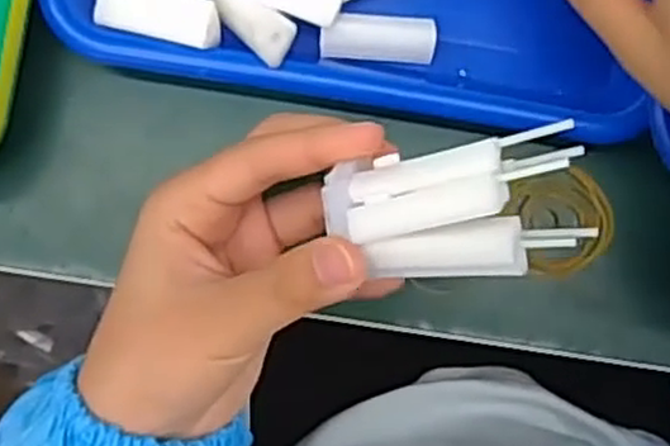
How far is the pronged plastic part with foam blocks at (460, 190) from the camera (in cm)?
26.0
